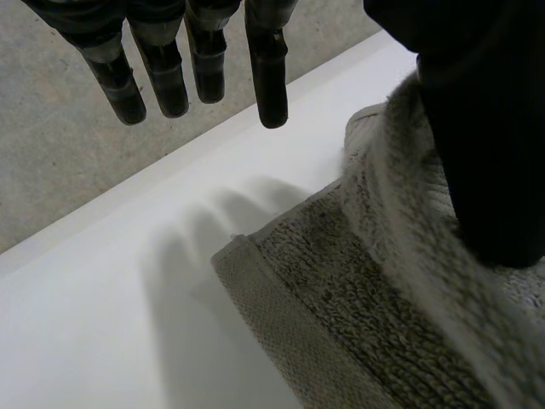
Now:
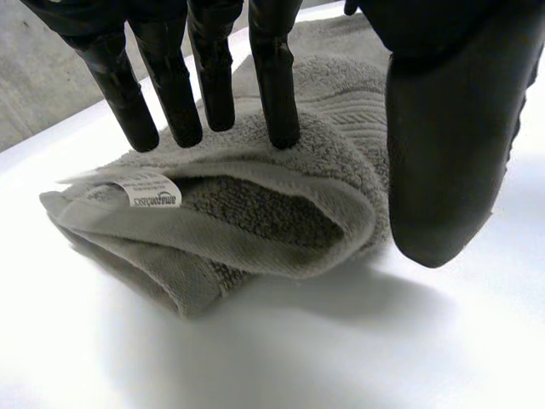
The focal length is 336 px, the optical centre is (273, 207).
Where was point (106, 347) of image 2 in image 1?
out of view
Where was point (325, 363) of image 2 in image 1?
out of view
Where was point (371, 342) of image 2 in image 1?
out of view
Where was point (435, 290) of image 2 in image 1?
out of view
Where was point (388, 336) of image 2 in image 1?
out of view
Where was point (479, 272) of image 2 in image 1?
out of view
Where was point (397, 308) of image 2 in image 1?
out of view
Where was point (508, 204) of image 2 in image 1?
out of view
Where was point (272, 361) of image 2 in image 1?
out of view
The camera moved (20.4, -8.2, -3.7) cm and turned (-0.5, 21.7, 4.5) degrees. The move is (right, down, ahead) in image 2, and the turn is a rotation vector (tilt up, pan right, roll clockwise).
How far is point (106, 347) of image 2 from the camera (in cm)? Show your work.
Same point in image 1: out of view, so can't triangulate
Estimated depth ≈ 20.5 cm
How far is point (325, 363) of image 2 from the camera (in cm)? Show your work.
Same point in image 1: out of view, so can't triangulate
Estimated depth ≈ 17.0 cm
